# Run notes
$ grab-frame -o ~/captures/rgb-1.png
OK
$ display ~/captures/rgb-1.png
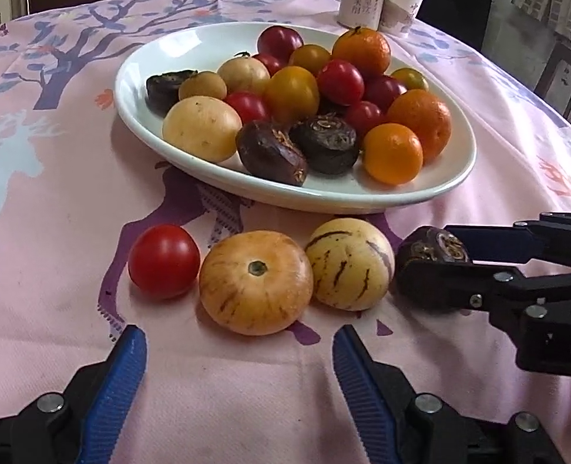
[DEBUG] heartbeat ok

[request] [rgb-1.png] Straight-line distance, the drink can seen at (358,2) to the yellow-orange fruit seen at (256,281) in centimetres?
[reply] 50.1 centimeters.
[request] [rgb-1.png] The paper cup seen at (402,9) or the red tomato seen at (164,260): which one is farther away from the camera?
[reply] The paper cup.
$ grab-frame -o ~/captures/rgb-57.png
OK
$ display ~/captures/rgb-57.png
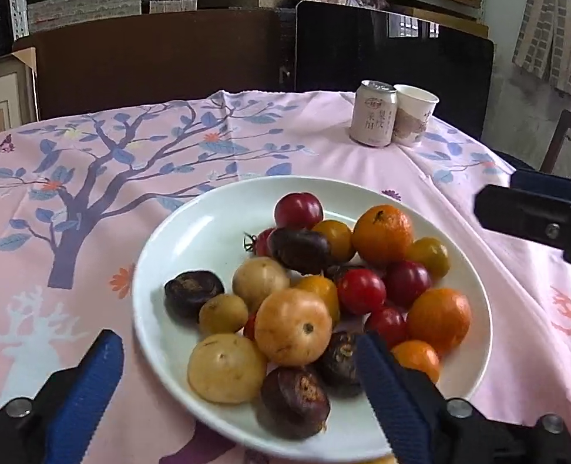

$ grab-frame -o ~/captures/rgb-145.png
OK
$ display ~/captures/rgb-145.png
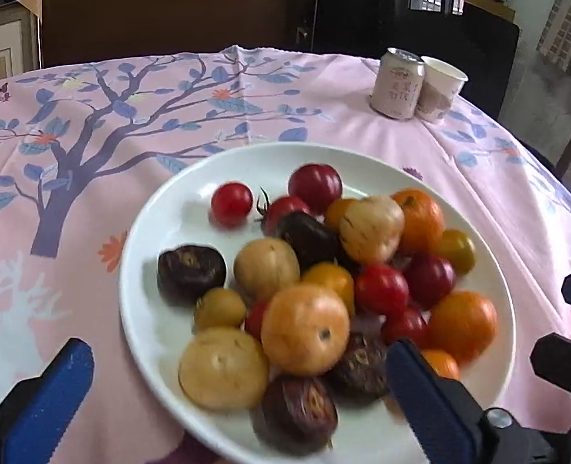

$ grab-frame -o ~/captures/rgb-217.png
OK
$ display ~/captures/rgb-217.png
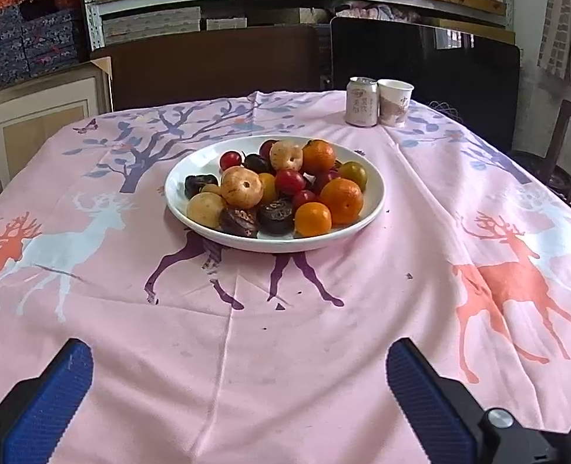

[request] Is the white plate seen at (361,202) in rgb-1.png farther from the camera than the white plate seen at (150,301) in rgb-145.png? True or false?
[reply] False.
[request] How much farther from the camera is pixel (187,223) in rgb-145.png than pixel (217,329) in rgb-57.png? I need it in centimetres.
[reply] 3.5 centimeters.
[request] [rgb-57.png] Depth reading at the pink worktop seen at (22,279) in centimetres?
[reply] 24.1 centimeters.
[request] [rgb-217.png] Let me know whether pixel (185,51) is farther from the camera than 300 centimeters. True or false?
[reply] False.
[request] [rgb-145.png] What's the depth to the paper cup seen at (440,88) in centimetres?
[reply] 44.8 centimeters.
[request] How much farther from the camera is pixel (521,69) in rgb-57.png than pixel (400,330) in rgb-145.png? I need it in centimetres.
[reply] 106.9 centimeters.
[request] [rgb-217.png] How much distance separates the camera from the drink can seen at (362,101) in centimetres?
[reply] 64.8 centimeters.
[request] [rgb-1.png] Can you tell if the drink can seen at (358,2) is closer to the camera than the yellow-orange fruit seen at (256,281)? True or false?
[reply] False.
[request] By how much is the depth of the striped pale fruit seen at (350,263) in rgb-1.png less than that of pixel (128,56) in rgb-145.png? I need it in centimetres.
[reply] 81.5 centimeters.
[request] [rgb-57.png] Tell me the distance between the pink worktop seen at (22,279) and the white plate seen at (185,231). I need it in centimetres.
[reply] 14.9 centimeters.
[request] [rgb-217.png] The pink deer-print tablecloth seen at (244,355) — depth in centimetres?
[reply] 25.6 centimeters.
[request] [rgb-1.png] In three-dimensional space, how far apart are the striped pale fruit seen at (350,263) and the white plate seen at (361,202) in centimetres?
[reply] 3.1 centimeters.
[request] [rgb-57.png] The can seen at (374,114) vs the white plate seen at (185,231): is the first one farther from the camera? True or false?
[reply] True.
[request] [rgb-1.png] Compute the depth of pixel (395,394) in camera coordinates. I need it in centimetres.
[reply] 8.3 centimeters.
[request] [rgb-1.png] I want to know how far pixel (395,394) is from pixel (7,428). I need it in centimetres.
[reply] 9.7 centimeters.
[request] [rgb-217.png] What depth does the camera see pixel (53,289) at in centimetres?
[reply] 29.0 centimeters.
